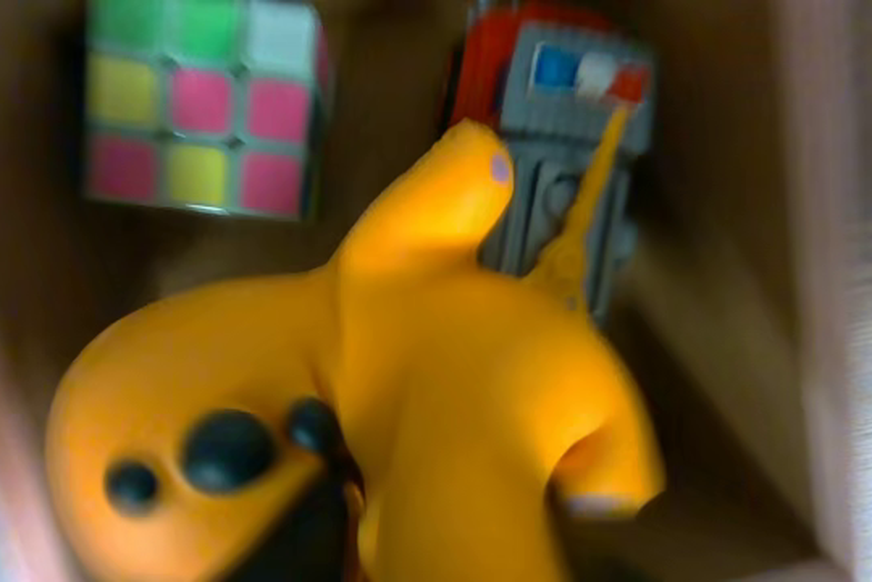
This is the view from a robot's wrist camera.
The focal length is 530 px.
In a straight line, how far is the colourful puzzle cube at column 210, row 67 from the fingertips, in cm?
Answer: 11.9 cm from the fingertips.
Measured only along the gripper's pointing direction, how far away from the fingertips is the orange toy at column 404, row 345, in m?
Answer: That'd be 0.007 m.
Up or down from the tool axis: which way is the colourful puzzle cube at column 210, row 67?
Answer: You'd move up.
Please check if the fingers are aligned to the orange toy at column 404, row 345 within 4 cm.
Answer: yes
